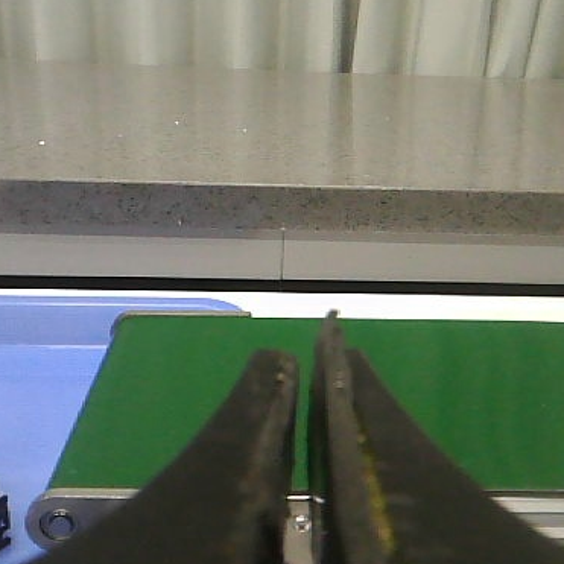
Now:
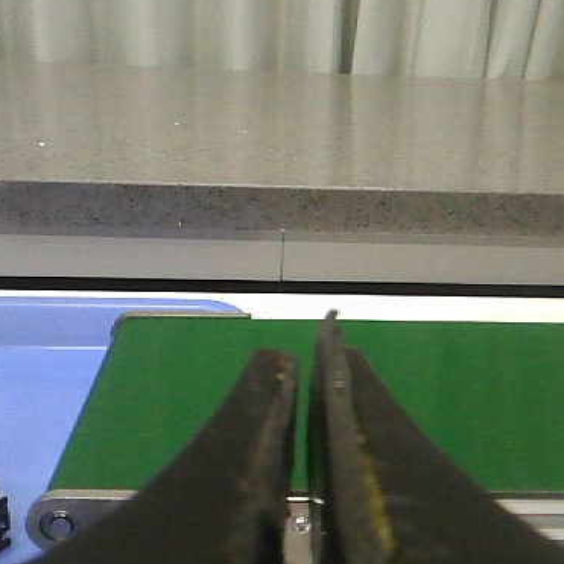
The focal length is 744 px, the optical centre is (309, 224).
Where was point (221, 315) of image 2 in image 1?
[220, 314]
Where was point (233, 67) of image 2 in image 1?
[233, 66]
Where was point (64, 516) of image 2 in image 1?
[64, 514]
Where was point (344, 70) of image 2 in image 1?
[344, 69]
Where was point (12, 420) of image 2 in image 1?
[12, 419]
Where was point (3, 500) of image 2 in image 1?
[3, 499]
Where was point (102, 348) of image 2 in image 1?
[102, 347]
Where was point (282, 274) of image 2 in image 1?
[281, 273]
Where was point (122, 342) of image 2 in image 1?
[121, 341]
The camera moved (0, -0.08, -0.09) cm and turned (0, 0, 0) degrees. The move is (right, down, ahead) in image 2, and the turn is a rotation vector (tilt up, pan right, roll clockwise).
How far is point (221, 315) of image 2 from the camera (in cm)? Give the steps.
Match in image 1: (220, 314)
Lens distortion: small
Corrected for the turn = (220, 314) rotated by (0, 0, 0) degrees = (220, 314)
Shift in x = 220 − 221 = -1 px, too small to triangulate
Depth by eye ≈ 44.2 cm
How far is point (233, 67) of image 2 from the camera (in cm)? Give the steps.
Match in image 1: (233, 66)
Lens distortion: small
Corrected for the turn = (233, 66) rotated by (0, 0, 0) degrees = (233, 66)
Shift in y = 66 − 67 = -1 px, too small to triangulate
Depth by eye ≈ 116.6 cm
